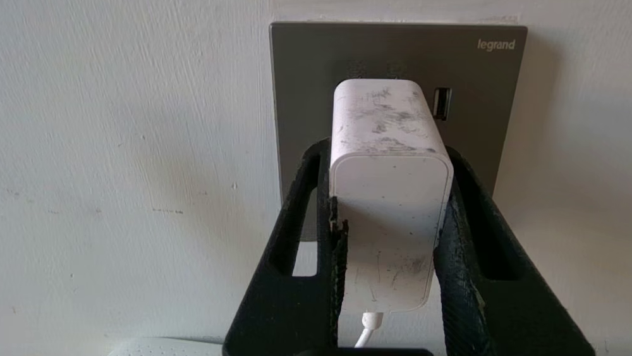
For this image, determine the depth of the white adapter seen at 390,191. Measure in centimetres. Use a full sentence.
From where the picture was taken, the white adapter seen at 390,191 is about 10.1 centimeters away.
What's the as-the-crow-flies distance from the white adapter seen at 390,191 to the dark grey wall socket seen at 479,104 in centimetres? Use a full sentence.
The vector from the white adapter seen at 390,191 to the dark grey wall socket seen at 479,104 has a length of 7.3 centimeters.
How far does point 413,133 sit from point 228,220 in centimetres? Use a full sentence.
The distance from point 228,220 to point 413,133 is 10.8 centimeters.
Depth estimate for point 228,220, please. Measure in centimetres. Use a full sentence.
Looking through the camera, point 228,220 is about 18.8 centimeters away.
Now determine: point 119,83 or point 413,133, which is farther from the camera? Use a full sentence.
Comparing point 413,133 and point 119,83, the more distant object is point 119,83.
